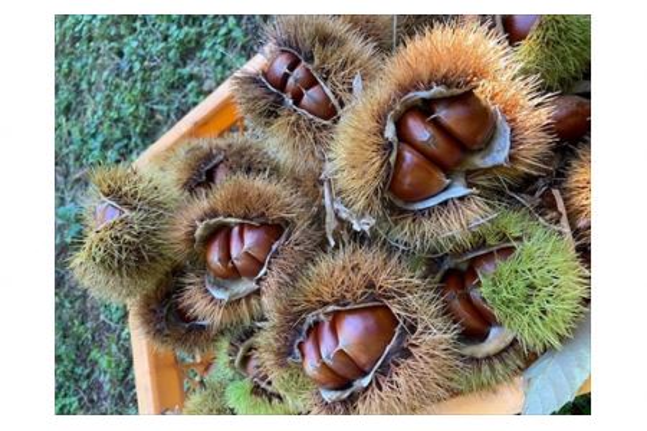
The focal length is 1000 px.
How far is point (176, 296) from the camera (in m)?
0.587
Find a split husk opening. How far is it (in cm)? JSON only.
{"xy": [470, 161], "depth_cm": 49.0}
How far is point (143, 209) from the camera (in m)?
0.559
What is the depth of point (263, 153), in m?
0.589
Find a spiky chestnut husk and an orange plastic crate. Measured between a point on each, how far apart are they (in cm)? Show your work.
Spiky chestnut husk: at (446, 69), depth: about 47.2 cm
Orange plastic crate: at (176, 374), depth: about 69.5 cm
Difference across the image: about 24.0 cm
Depth difference = 69.5 - 47.2 = 22.3 cm
Total distance = sqrt(difference across the image^2 + depth difference^2) = sqrt(24.0^2 + 22.3^2) = 32.8 cm
